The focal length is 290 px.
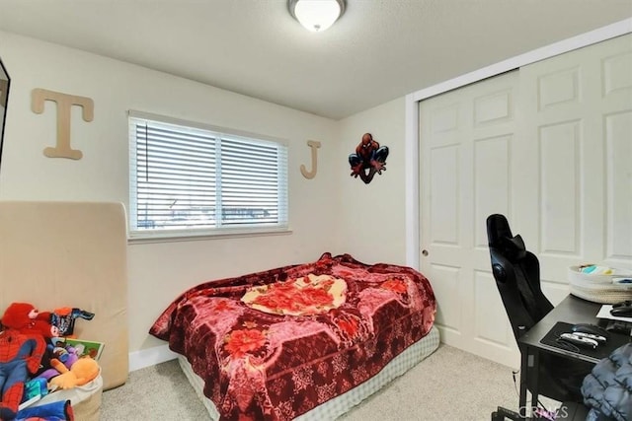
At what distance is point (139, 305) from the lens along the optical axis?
2354 millimetres

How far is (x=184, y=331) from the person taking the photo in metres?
2.18

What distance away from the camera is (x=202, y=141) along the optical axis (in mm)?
2701

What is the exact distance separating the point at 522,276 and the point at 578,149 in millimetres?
1201

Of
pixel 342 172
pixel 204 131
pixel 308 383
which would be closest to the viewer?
pixel 308 383

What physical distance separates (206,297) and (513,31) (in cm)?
288

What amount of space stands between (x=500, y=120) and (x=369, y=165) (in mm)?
1357

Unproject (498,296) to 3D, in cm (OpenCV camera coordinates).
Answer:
(151, 71, 244)

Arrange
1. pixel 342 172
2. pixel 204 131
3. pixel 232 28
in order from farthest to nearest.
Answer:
pixel 342 172 → pixel 204 131 → pixel 232 28

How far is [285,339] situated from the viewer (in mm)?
1633

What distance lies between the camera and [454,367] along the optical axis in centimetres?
235

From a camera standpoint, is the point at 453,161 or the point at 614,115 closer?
the point at 614,115

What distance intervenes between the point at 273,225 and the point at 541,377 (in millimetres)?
2484

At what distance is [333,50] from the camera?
85.1 inches

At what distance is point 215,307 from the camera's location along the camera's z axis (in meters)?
2.09

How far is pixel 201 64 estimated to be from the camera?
235 centimetres

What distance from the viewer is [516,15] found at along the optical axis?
70.1 inches

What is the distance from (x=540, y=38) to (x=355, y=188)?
212 cm

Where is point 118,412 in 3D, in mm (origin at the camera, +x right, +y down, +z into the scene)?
(-1231, 1258, 1823)

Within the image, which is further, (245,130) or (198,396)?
(245,130)

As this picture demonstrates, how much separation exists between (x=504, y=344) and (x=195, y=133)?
10.5 feet

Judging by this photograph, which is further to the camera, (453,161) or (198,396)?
(453,161)

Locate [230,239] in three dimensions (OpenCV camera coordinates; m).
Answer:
(-0.83, 0.28, 2.85)
